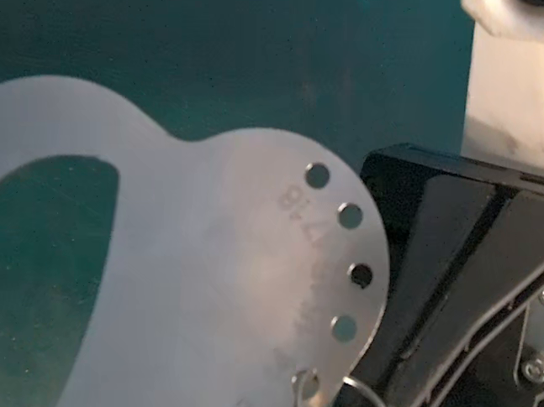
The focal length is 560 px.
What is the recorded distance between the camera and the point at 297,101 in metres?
0.398

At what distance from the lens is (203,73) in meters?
0.348

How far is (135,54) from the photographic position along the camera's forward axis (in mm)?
320

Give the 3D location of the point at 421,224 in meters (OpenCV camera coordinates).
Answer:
(0.039, 0.005, 0.138)

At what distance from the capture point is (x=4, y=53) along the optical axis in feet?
0.913

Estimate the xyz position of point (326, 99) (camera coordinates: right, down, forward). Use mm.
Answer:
(44, -71, 419)

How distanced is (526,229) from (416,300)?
0.104 feet

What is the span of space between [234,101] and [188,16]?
0.172 feet

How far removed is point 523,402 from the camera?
11.6 centimetres

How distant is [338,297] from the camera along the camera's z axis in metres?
0.113

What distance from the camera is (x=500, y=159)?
0.485ft

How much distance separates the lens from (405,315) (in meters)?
0.122

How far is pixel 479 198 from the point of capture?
0.137 m

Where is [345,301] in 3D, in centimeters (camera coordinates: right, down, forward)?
(1.6, 1.9, 11.3)
